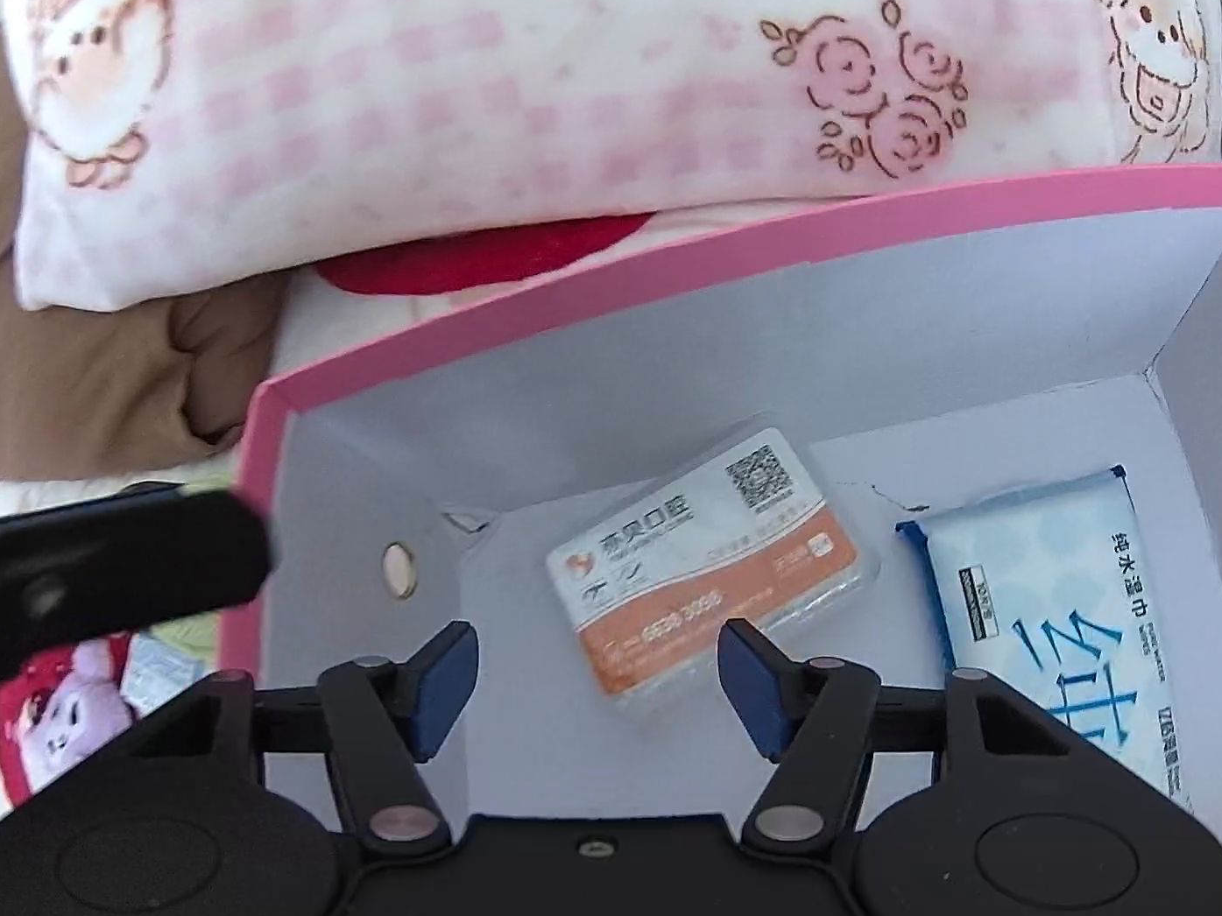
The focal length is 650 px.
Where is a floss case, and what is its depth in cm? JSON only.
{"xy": [707, 557], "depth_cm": 17.8}
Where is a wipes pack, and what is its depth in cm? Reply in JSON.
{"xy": [1049, 582], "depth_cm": 15.3}
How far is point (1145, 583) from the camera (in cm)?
14.1
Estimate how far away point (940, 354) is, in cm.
16.5
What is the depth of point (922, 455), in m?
0.197
